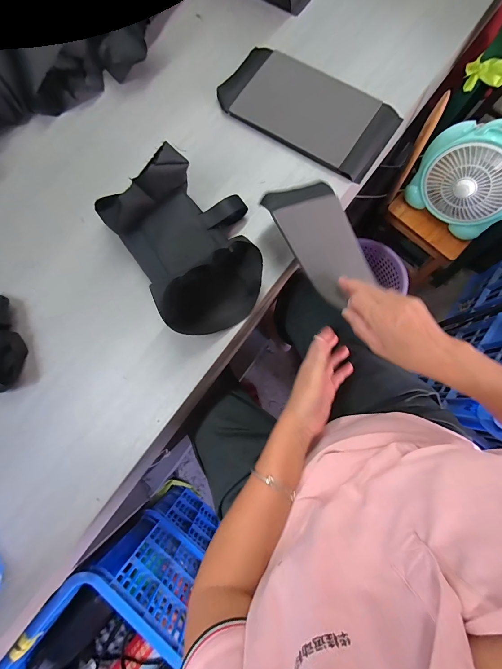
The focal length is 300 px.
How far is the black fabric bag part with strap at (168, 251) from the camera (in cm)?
43.5
